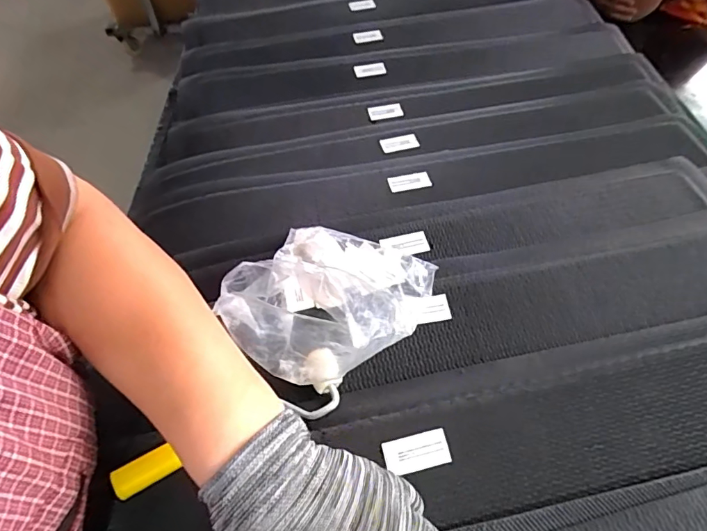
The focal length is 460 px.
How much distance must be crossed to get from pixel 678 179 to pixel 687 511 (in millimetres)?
362

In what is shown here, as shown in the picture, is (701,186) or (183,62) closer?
(701,186)

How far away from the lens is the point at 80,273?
28.9 cm

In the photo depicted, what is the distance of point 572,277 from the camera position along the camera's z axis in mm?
433

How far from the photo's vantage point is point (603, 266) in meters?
0.437

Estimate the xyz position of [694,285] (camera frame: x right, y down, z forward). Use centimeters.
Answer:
(32.8, 1.9, 41.3)

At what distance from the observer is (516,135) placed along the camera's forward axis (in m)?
0.602

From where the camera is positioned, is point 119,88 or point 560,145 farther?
point 119,88

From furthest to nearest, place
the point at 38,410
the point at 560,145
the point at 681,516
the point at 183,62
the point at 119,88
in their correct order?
the point at 119,88, the point at 183,62, the point at 560,145, the point at 681,516, the point at 38,410

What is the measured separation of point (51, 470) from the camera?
0.262 m

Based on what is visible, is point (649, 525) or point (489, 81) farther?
point (489, 81)

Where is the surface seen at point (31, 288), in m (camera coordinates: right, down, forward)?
(-0.192, 0.014, 0.291)

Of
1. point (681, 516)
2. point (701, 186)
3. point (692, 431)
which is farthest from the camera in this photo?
point (701, 186)

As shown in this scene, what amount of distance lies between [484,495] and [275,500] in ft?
0.578

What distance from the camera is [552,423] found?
35.5 centimetres

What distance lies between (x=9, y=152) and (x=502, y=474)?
1.279 ft

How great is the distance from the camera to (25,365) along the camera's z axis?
0.262m

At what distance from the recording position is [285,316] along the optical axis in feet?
1.262

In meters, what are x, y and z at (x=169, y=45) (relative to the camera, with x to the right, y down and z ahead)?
(-0.740, -0.893, 1.929)

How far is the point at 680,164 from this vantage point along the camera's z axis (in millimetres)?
516

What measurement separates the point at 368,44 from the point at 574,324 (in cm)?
57.7

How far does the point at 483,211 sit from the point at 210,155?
368 millimetres

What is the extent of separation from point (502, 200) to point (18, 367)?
0.451 metres
